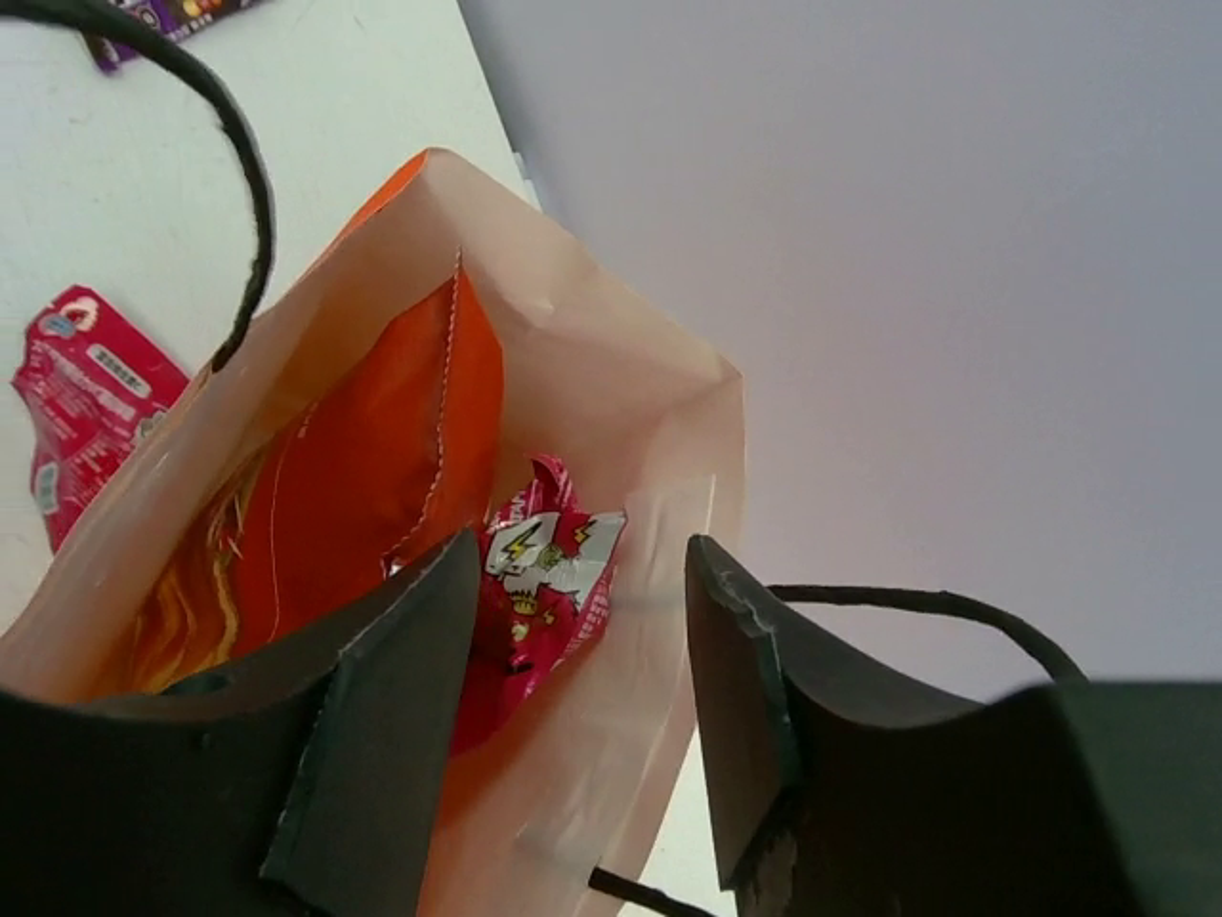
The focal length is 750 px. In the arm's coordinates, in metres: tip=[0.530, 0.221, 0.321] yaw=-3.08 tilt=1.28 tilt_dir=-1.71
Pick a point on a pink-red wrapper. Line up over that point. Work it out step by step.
Pink-red wrapper: at (84, 411)
Where the gripper would land: (272, 654)
Gap right in the picture ≈ -0.101 m
Gap up in the picture ≈ 0.096 m
Picture right, in the arm's axes = (cos(yaw), sin(yaw)) = (cos(-3.08), sin(-3.08)) = (-0.998, -0.062)
Picture up, in the arm's axes = (-sin(yaw), cos(yaw)) = (0.062, -0.998)
Move = gap right · picture right + gap up · picture up = -0.101 · (-0.998, -0.062) + 0.096 · (0.062, -0.998) = (0.107, -0.090) m
Goal = tip + move = (0.530, 0.221) + (0.107, -0.090) = (0.637, 0.131) m
Distance to move = √(0.107² + (-0.090)²) = 0.140 m
Lined up before the move (within 0.02 m)? 0.140 ≥ 0.02, so no
